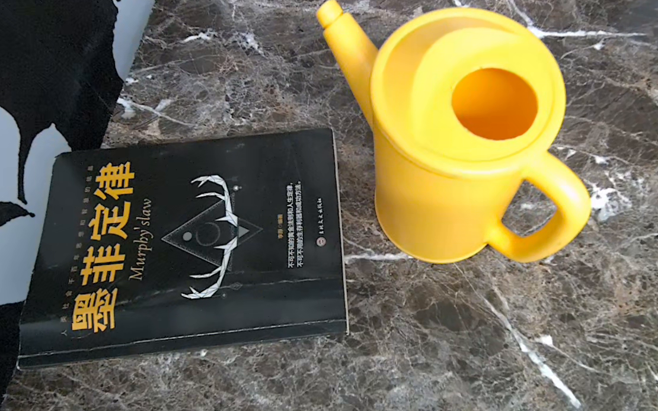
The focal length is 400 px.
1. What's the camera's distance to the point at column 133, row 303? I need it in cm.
Estimated at 27.6 cm.
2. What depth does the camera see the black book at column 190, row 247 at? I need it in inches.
Depth: 11.4 in.
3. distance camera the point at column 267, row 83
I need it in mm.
Looks like 366 mm.
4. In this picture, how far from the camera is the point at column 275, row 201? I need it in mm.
Around 297 mm.
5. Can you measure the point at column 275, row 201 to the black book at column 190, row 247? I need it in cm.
About 6.4 cm apart.
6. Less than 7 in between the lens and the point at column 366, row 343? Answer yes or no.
no
